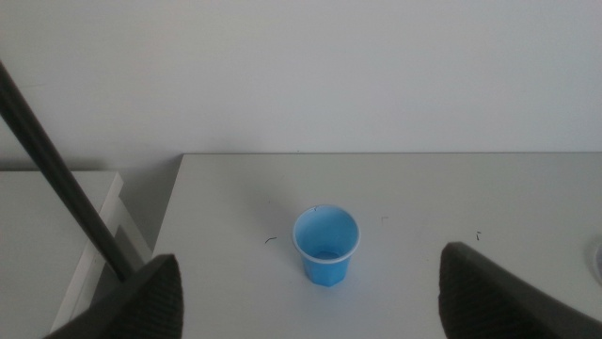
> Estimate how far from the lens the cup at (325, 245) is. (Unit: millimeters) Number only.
506
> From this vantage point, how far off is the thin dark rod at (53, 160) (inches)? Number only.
13.9
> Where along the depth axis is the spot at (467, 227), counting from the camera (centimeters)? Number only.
53.6
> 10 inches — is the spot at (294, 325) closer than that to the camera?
No
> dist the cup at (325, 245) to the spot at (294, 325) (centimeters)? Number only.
9.7
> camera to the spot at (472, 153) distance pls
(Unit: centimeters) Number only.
62.6
